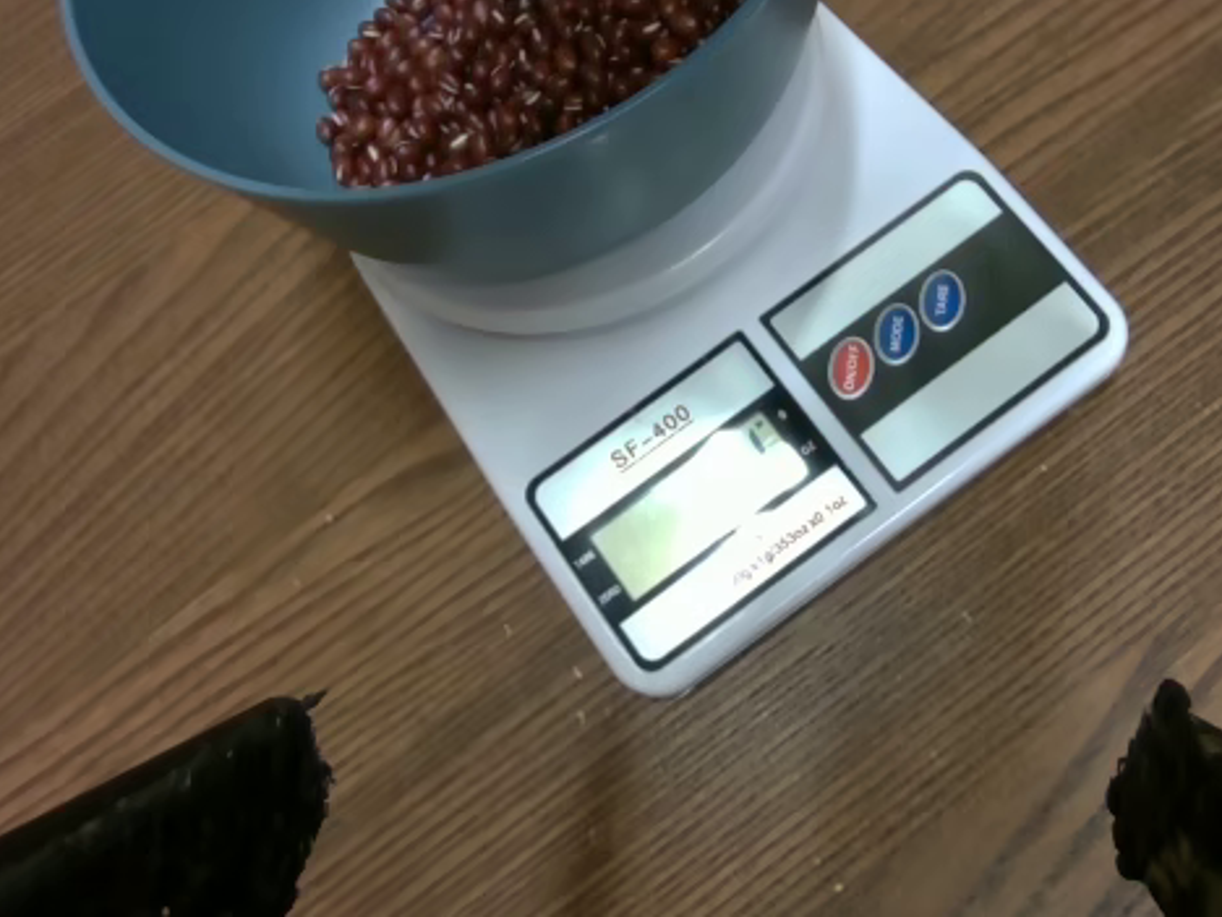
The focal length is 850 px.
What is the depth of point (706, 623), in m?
0.198
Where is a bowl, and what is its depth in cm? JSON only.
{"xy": [202, 50], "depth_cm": 19.8}
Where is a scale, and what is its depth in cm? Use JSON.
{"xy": [729, 395], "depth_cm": 21.0}
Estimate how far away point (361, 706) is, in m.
0.220
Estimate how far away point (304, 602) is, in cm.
23.2
